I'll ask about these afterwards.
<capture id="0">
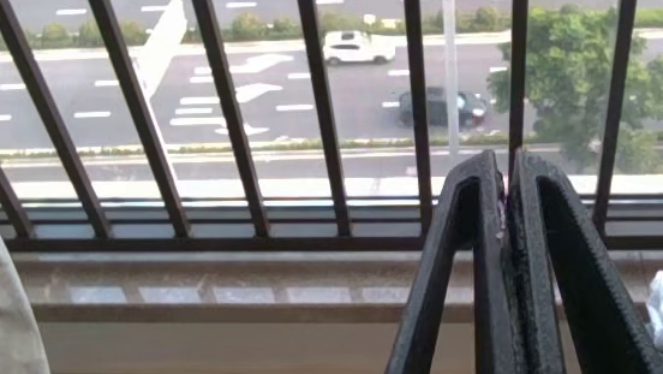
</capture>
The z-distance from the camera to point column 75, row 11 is 1041 mm.
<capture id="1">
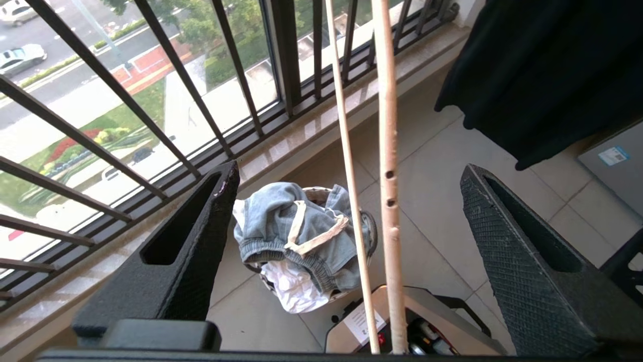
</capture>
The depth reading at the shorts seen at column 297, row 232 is 915 mm.
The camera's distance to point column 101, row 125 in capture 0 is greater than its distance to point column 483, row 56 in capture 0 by 182 mm.
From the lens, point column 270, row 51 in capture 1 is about 925 mm away.
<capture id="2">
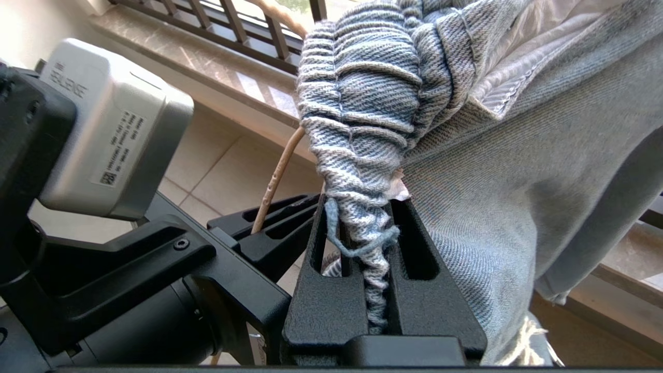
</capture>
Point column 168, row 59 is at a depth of 920 mm.
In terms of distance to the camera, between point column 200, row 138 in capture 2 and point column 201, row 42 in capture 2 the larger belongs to point column 200, row 138 in capture 2.
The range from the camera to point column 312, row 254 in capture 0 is 1250 mm.
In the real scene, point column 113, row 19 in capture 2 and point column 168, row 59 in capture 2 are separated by 306 mm, point to point.
